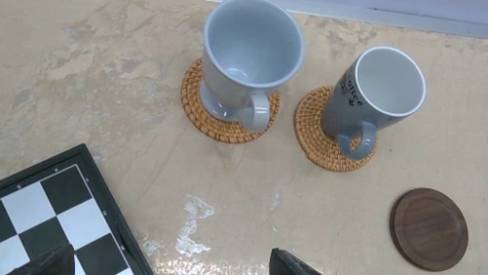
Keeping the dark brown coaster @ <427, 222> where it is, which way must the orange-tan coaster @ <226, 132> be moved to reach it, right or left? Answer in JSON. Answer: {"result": "right"}
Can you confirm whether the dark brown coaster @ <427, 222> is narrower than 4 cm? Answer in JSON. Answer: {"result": false}
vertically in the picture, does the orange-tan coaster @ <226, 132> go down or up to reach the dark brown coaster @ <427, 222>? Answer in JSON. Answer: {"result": "down"}
